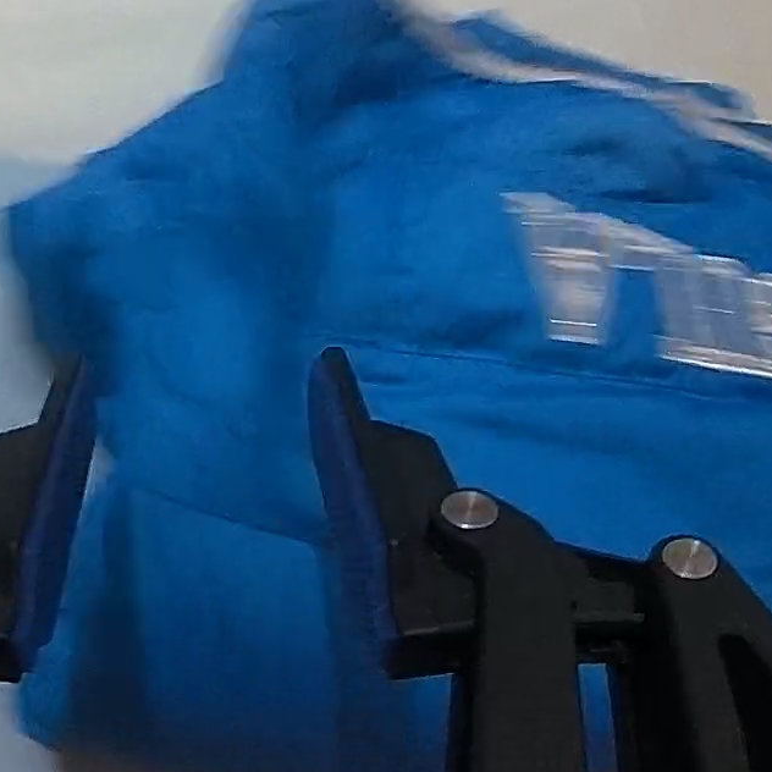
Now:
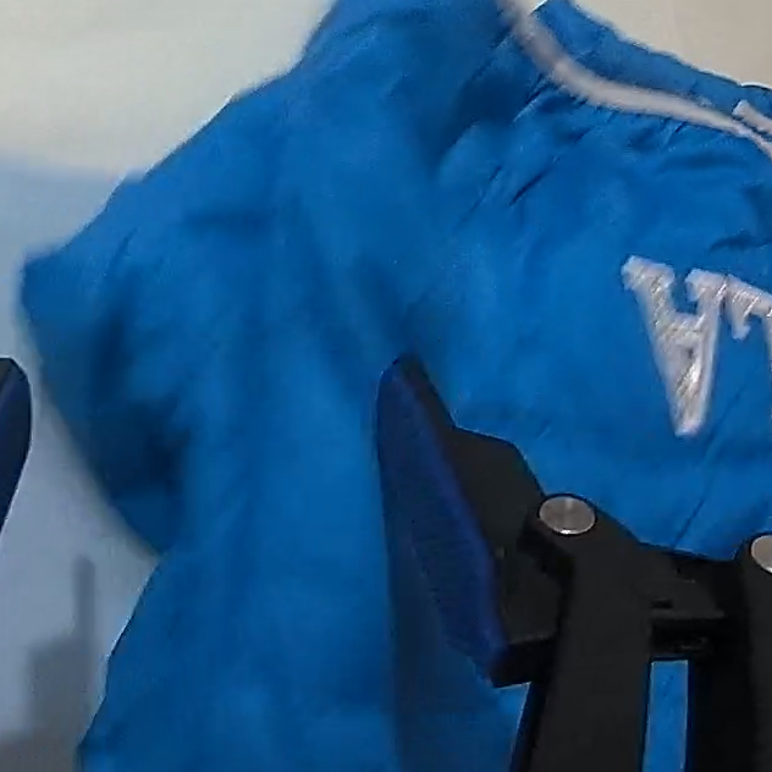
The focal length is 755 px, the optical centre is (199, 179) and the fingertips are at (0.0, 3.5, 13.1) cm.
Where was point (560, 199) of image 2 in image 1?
[448, 158]
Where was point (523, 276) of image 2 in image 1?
[404, 220]
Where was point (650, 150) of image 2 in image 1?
[547, 118]
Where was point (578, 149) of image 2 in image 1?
[470, 118]
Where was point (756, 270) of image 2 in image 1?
[661, 220]
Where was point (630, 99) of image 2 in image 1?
[528, 76]
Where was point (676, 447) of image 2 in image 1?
[563, 363]
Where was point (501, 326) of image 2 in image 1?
[379, 262]
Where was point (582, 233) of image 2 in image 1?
[469, 184]
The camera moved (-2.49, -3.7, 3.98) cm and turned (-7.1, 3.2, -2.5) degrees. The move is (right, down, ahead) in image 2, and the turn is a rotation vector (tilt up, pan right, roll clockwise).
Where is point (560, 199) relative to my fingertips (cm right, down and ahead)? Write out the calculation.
In image 1: (448, 158)
Lens distortion: too large to triangulate
Estimated depth: about 19.2 cm
Right of the camera: about 10.0 cm
Down from the camera: about 0.6 cm
From the fingertips = (right, down, depth) - fingertips = (10.0, 0.6, 19.2) - (0.0, 3.5, 13.1) = (10.0, -2.9, 6.1) cm
Between the fingers? no
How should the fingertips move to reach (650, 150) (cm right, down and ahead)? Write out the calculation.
In image 1: (547, 118)
Lens distortion: too large to triangulate
Estimated depth: about 20.8 cm
Right of the camera: about 14.3 cm
Down from the camera: about -0.9 cm
From the fingertips = (right, down, depth) - fingertips = (14.3, -0.9, 20.8) - (0.0, 3.5, 13.1) = (14.3, -4.4, 7.7) cm
Between the fingers? no
